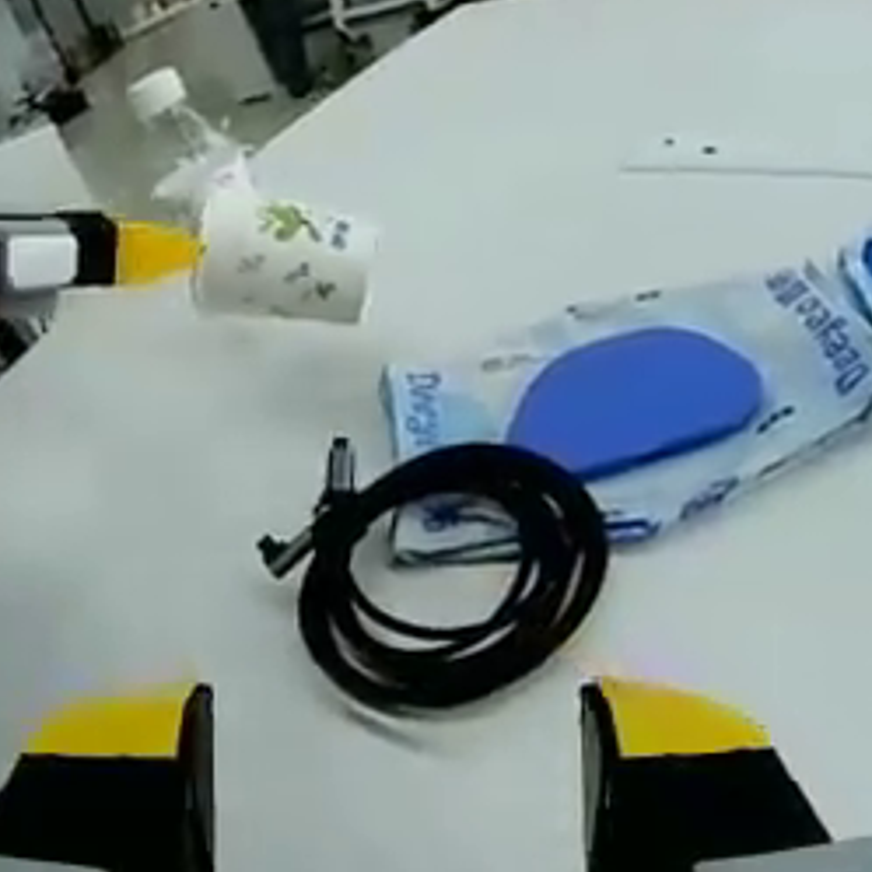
**Question:** If every pixel's x were replaced by width minus x, which side would the blue tissue pack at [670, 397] land on, left or right?
**Answer:** left

**Question:** After a quarter turn counterclockwise, is the blue tissue pack above or below the blue-printed package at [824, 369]?
**Answer:** below

**Question:** Were the blue-printed package swapped with the paper cup, would the blue-printed package move toward the right side of the frame?
**Answer:** no

